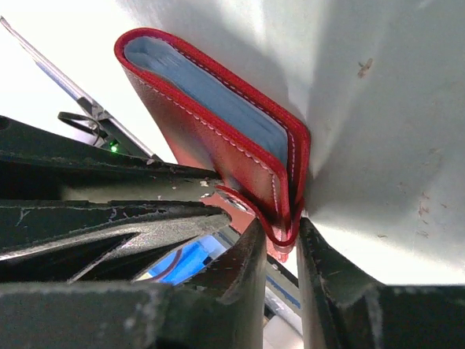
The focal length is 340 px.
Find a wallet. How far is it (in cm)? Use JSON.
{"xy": [233, 135], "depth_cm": 10.0}
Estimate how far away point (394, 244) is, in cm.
10.8
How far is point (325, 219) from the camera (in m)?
0.134
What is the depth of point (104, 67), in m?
0.228
